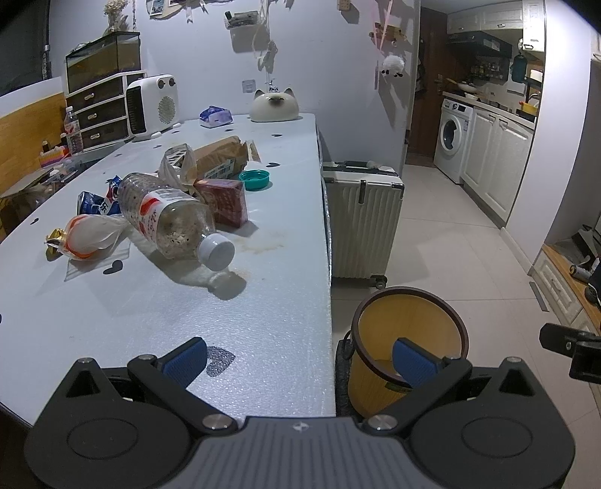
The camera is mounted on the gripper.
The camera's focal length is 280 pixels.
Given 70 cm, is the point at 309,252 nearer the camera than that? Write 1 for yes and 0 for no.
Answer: 1
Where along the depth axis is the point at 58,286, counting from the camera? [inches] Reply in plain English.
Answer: From the viewpoint of this photo, the point at 58,286 is 10.1 in away.
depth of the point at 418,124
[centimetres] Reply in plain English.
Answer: In this image, the depth of the point at 418,124 is roughly 271.3 cm.
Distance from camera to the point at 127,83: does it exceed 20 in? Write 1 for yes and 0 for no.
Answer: 1
